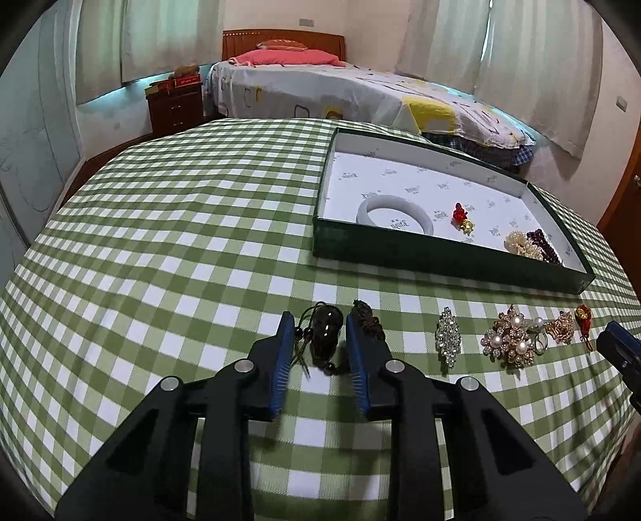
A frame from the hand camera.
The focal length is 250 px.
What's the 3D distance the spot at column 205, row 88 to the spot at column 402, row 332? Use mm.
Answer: 2404 mm
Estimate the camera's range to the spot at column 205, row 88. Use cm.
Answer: 163.2 cm
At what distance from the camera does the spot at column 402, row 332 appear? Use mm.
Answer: 140 mm
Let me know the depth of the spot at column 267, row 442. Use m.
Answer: 0.092 m
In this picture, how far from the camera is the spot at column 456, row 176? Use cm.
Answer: 30.9 cm
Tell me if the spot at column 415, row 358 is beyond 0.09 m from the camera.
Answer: Yes
